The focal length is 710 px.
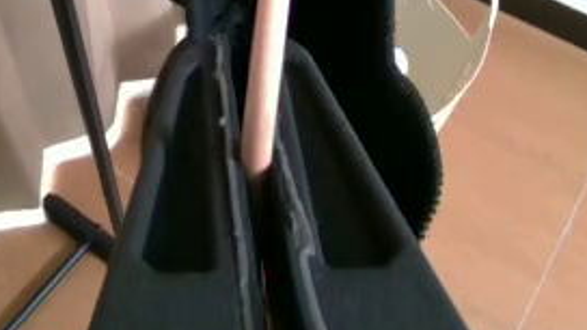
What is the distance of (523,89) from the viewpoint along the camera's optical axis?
1458 millimetres

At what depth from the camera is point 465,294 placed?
1.25m

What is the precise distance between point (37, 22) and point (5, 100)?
12.8cm

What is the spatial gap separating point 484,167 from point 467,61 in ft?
1.03

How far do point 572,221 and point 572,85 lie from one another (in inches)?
11.82

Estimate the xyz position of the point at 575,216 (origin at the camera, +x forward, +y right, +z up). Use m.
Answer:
(1.328, 0.485, -0.085)

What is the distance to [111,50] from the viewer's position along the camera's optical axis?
1.23 metres

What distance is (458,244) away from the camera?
128.7 centimetres

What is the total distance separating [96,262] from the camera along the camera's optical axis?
1.21m

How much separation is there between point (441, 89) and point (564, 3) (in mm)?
488

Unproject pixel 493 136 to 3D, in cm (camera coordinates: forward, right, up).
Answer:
(140.0, 37.2, 5.8)

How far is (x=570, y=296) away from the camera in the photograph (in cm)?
125.6

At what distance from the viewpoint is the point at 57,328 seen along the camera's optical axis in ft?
3.75

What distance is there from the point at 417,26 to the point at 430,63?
73 millimetres

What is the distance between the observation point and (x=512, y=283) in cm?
125.8

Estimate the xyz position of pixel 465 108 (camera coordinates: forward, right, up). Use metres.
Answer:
(1.430, 0.329, 0.114)

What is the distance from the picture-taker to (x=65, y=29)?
65.4 cm
